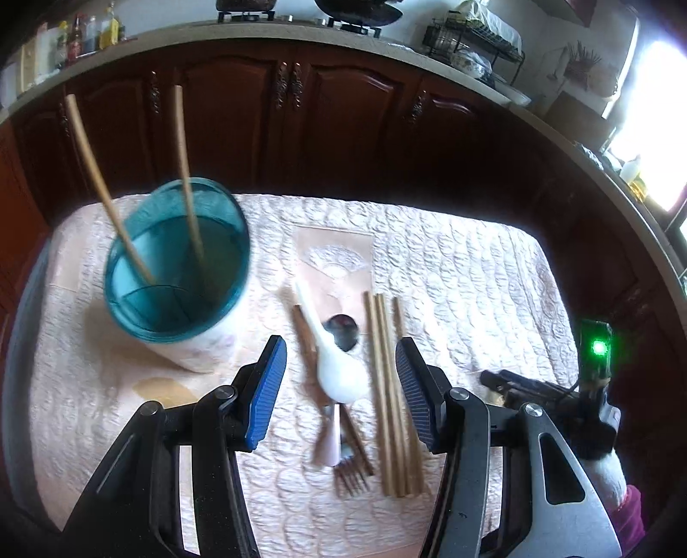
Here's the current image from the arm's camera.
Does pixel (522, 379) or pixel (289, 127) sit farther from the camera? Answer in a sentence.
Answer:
That would be pixel (289, 127).
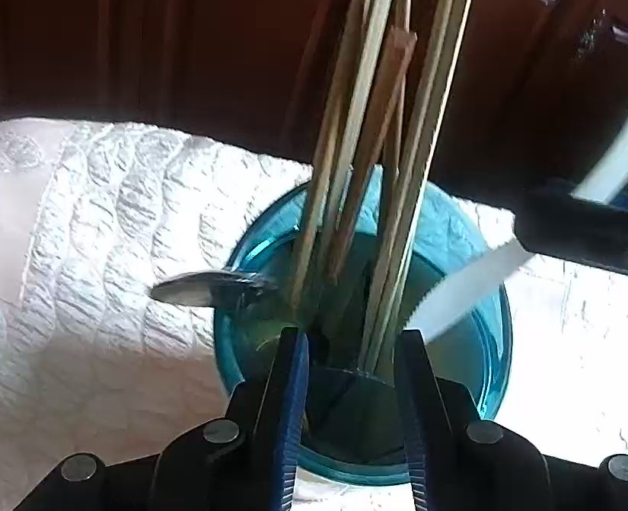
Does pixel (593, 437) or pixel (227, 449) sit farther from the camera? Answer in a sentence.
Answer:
That would be pixel (593, 437).
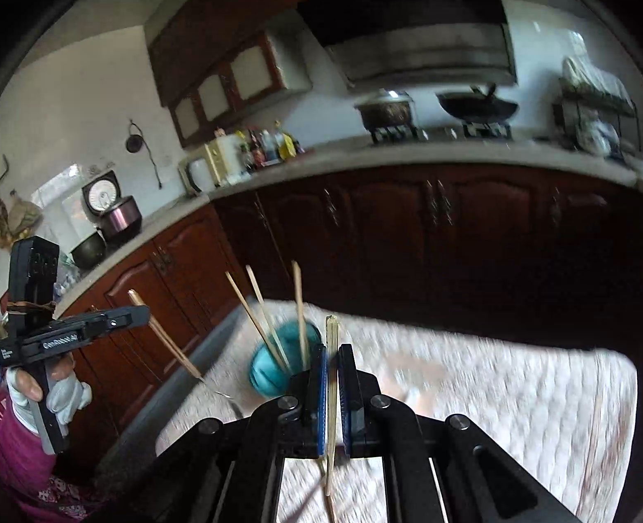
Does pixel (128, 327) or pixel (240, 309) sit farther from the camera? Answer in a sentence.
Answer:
That would be pixel (240, 309).
